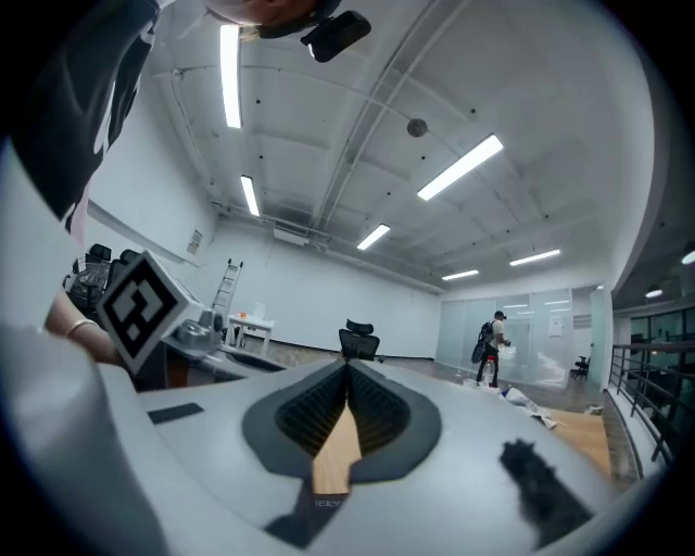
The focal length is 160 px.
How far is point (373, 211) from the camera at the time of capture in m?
3.753

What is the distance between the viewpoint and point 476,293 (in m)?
4.925

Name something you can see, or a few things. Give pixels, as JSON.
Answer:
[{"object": "case", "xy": [313, 512]}]

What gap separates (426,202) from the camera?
3107 millimetres

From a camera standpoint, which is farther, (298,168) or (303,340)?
(303,340)

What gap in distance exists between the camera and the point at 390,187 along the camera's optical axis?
2927 mm

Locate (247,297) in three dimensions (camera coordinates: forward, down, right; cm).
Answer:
(389.3, 52.3, -271.6)

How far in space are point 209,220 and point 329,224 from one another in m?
3.374

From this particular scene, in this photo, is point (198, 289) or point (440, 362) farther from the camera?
point (440, 362)

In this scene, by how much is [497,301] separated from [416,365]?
332.2cm

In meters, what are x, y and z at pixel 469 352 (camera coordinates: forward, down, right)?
(4.419, 2.490, 3.965)

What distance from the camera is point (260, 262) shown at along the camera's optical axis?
13.736ft

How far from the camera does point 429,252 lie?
17.031ft

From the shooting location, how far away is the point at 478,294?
4.837 metres

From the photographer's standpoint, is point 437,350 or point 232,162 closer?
point 232,162

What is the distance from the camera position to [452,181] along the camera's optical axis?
1.610m

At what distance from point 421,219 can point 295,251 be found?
138.15 inches

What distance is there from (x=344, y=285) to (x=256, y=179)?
3.577 metres
